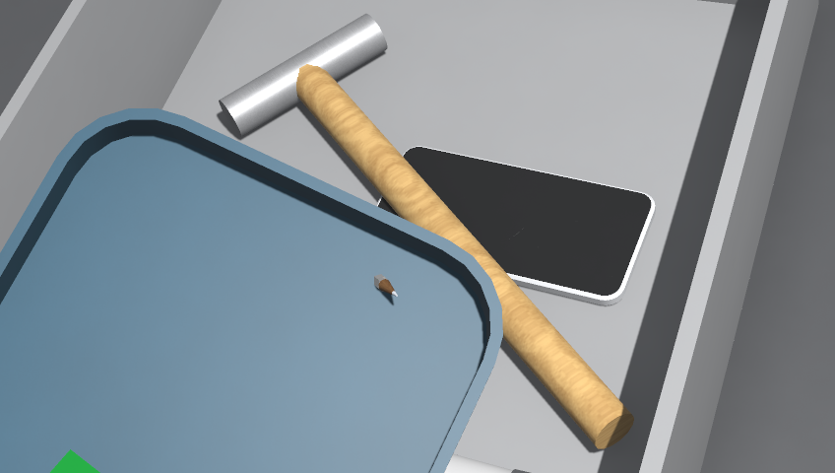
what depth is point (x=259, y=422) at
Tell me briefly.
Around 0.696 m.

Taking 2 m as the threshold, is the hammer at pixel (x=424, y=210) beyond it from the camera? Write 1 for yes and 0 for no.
0

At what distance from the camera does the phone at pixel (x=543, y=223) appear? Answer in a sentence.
It's 0.830 m away.

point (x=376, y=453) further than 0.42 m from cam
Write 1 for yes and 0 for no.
1

